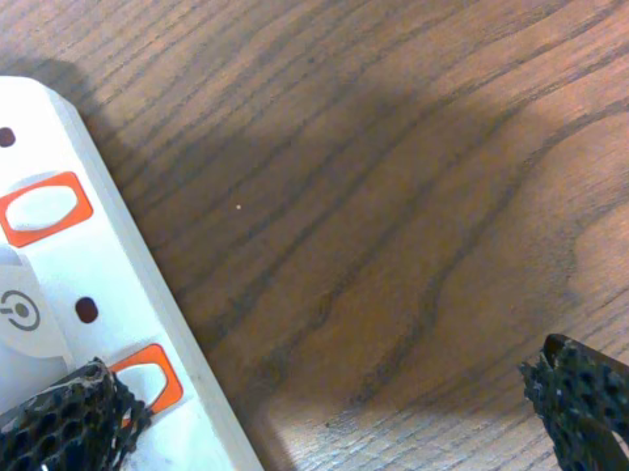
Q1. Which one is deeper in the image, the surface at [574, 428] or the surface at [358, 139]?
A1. The surface at [358, 139].

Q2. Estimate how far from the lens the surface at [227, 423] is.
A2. Roughly 11.3 cm.

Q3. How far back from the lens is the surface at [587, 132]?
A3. Roughly 12.3 cm.

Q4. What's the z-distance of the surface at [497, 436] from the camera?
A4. Roughly 11.5 cm.

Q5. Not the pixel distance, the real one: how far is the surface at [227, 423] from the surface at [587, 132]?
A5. Roughly 13.0 cm.

